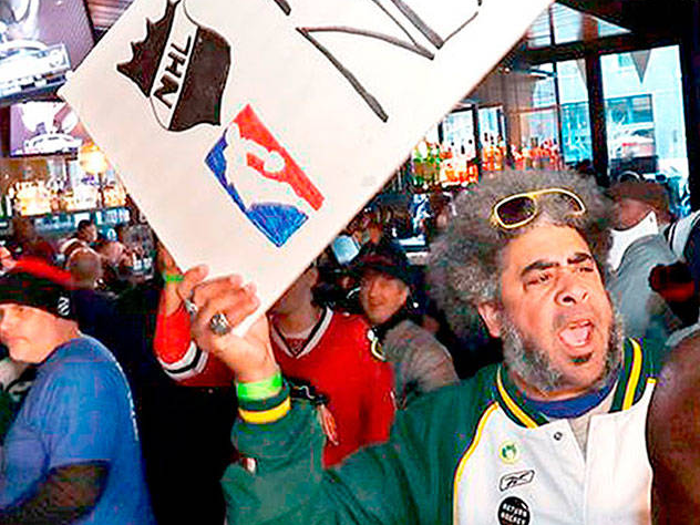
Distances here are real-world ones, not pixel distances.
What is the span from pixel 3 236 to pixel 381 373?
9932 millimetres

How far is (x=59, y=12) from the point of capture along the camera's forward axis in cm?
523

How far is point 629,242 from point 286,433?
2903 mm

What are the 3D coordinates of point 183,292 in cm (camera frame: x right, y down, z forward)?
(-28, 5, 146)

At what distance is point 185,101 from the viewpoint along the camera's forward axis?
147 cm

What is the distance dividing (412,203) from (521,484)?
352 inches

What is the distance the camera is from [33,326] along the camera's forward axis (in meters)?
2.99

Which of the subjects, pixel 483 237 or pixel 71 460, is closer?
pixel 483 237

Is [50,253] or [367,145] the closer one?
[367,145]

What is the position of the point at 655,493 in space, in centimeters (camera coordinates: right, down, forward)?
(39, 29, 111)

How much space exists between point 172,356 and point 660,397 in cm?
194

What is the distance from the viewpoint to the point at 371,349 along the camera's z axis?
11.4 feet

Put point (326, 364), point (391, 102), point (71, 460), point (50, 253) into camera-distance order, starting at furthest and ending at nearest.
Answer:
point (50, 253) > point (326, 364) > point (71, 460) > point (391, 102)

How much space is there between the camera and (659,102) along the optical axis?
33.1 ft

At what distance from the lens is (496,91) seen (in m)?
12.2

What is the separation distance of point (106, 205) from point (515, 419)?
42.3 ft

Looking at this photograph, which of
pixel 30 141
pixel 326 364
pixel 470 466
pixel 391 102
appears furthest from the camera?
pixel 30 141

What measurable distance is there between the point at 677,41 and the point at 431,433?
866cm

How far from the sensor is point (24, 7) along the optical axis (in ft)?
17.6

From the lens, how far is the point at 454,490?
1.70 metres

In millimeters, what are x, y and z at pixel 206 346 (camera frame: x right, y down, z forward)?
(-234, 135, 1427)

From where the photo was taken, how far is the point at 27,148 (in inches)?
505

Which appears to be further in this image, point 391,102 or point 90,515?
point 90,515
